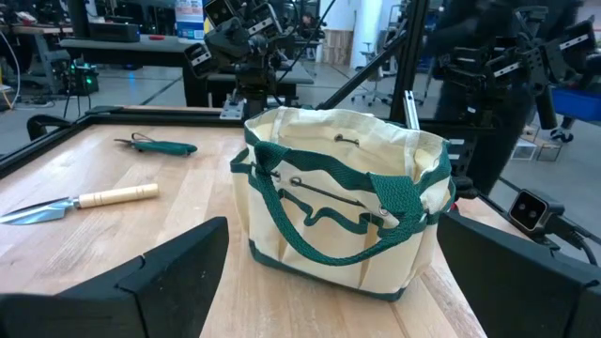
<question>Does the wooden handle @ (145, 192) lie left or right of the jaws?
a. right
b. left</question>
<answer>b. left</answer>
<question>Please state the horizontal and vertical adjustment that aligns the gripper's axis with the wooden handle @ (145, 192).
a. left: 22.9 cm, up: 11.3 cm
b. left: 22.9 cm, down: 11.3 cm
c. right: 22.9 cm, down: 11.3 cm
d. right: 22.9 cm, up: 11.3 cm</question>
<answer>b. left: 22.9 cm, down: 11.3 cm</answer>
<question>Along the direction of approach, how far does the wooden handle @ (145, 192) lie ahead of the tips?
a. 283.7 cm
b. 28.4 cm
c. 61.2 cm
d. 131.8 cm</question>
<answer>b. 28.4 cm</answer>
